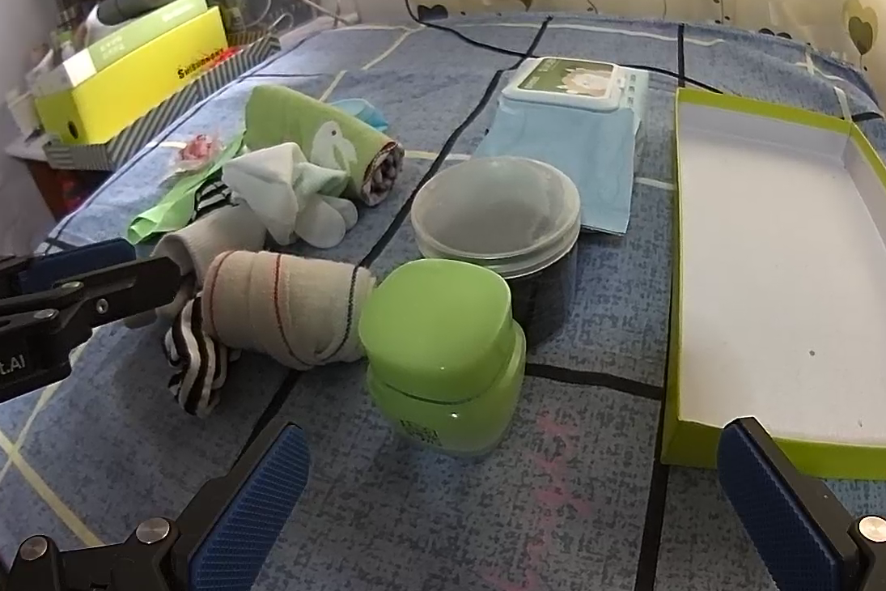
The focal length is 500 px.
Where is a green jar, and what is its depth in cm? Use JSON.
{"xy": [441, 342], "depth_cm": 15.1}
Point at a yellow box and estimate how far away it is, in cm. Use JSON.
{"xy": [104, 108], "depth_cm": 42.3}
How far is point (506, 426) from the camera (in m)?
0.180
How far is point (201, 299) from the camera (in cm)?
18.9
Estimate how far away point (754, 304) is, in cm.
22.8
